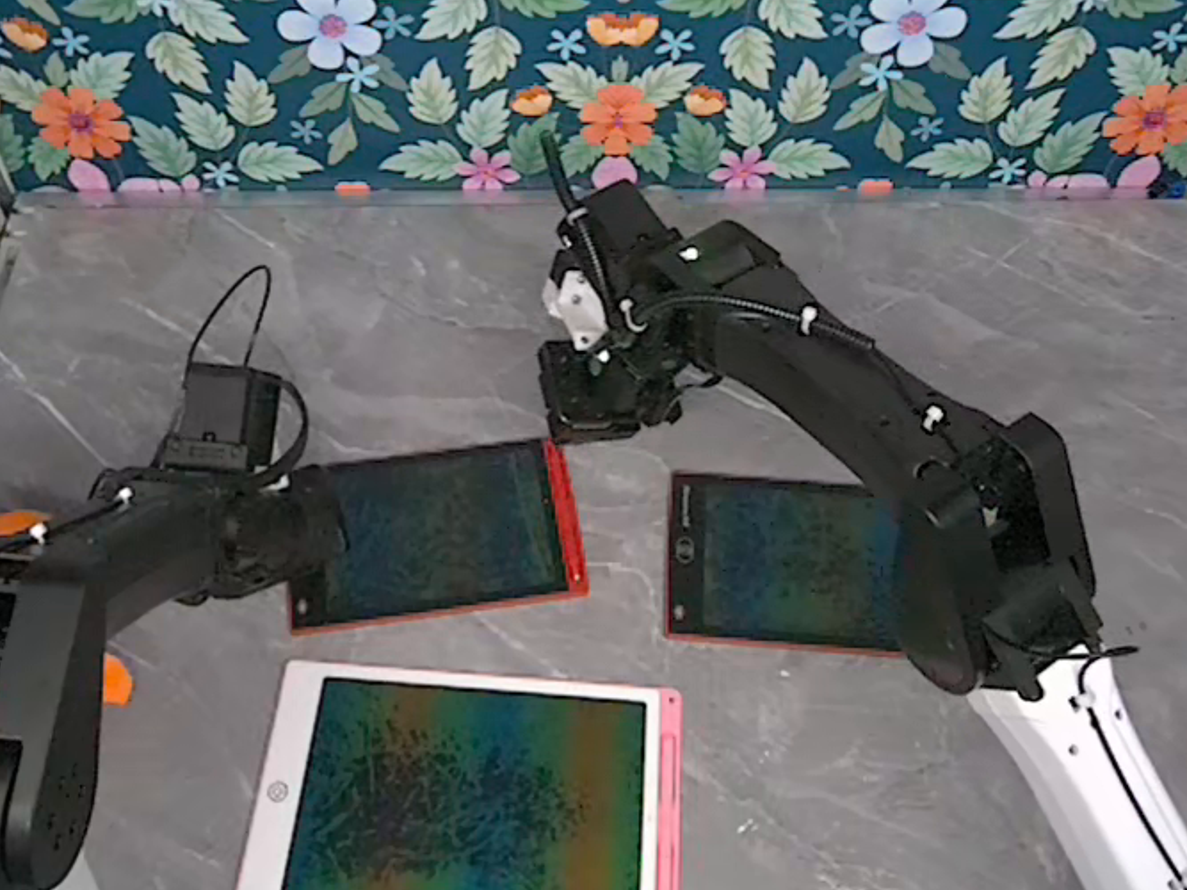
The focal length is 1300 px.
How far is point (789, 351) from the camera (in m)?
0.726
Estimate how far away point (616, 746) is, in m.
0.911
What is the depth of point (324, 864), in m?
0.851
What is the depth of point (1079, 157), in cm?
123.6
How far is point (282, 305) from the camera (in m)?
1.158
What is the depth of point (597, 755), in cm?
89.9
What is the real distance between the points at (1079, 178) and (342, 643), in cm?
81.9
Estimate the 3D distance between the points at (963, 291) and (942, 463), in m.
0.551
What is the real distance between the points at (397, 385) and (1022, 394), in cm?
52.6
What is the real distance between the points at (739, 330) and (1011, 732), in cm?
25.6
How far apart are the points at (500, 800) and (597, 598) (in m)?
0.164
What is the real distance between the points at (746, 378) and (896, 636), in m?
0.162
